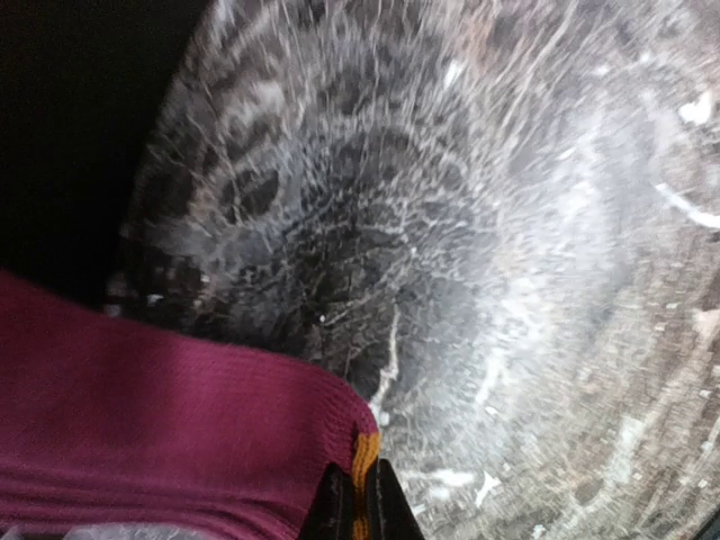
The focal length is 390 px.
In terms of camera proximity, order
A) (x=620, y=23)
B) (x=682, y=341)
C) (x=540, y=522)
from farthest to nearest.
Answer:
(x=540, y=522), (x=682, y=341), (x=620, y=23)

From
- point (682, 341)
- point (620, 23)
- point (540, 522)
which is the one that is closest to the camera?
point (620, 23)

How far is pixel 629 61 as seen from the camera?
3.53 inches

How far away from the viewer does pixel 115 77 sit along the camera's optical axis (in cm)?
9.5

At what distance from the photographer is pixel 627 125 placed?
9.5 cm

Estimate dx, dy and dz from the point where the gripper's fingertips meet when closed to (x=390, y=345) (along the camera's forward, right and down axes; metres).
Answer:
(0.022, 0.010, -0.032)

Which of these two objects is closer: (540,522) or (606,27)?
(606,27)

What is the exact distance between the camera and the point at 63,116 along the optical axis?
0.09 meters

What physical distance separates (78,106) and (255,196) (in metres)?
0.07

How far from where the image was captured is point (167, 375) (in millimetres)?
109

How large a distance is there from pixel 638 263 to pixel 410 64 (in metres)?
0.10

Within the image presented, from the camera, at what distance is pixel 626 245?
103mm

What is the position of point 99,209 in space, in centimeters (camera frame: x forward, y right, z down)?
(10.7, -8.2, -2.0)

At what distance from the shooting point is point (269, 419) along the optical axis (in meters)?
0.11

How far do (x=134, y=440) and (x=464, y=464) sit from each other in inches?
4.60

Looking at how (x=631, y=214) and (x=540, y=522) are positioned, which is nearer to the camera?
(x=631, y=214)

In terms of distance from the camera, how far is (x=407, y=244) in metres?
0.11

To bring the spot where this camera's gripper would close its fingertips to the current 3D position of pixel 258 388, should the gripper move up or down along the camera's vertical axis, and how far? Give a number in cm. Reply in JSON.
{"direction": "up", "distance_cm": 1.9}

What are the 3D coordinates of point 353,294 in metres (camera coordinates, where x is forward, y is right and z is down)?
(0.111, 0.001, 0.007)

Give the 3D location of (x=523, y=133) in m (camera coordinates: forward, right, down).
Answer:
(0.098, 0.050, -0.040)

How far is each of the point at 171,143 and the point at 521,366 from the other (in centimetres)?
13.0

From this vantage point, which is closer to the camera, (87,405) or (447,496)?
(87,405)

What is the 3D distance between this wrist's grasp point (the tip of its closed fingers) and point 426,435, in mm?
37

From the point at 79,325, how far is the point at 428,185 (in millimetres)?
119

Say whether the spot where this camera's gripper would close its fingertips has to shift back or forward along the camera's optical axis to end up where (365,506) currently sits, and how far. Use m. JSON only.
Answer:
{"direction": "back", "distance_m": 0.017}

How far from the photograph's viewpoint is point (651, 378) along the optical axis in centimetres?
11.3

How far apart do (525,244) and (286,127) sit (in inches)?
3.02
